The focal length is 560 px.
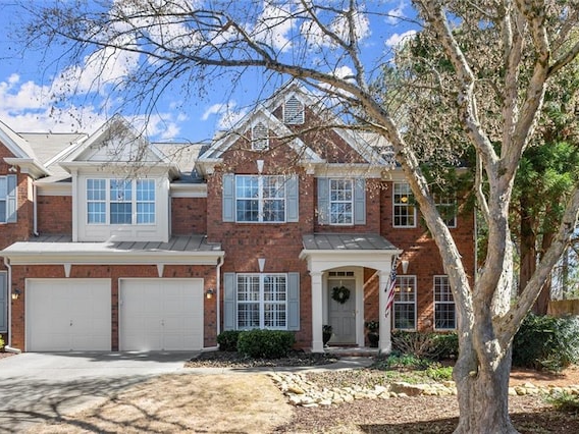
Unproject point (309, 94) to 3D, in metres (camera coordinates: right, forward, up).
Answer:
(0.34, 9.53, 2.08)

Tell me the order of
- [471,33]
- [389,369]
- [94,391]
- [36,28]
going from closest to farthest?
[36,28] → [471,33] → [94,391] → [389,369]

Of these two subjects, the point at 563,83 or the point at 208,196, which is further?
the point at 208,196

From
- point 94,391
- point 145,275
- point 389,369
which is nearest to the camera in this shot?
point 94,391

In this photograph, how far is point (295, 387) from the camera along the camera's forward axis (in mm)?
10141

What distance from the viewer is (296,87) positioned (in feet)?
32.0

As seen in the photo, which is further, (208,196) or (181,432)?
(208,196)

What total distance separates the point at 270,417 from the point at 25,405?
420 centimetres

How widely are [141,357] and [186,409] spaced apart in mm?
6469

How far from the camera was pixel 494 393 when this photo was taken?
6562 millimetres

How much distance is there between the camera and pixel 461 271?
23.3 feet

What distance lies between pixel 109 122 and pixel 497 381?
6.02 metres

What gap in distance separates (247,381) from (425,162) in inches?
297

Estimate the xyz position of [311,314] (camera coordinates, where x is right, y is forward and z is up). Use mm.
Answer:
(655, 16797, -2909)

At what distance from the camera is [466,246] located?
18.1 m

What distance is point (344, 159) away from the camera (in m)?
17.6

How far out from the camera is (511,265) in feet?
23.4

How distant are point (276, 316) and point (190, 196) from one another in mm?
4624

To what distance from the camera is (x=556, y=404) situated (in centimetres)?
868

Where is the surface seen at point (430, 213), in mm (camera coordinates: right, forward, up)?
(1846, 7348, 47)

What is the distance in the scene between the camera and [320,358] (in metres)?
14.7

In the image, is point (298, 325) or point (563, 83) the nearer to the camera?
point (563, 83)

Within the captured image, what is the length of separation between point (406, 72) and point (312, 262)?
7406 mm
